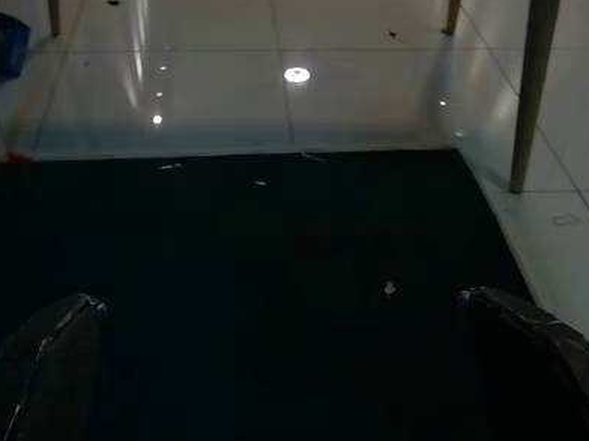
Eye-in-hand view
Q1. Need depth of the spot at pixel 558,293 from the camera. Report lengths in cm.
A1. 112.8 cm.

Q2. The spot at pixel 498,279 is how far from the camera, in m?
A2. 1.132 m.

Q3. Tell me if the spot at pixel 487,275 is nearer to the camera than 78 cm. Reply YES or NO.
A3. NO.

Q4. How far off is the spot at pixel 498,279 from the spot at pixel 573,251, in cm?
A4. 17.8 cm.

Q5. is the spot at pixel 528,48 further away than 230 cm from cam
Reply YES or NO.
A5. NO.

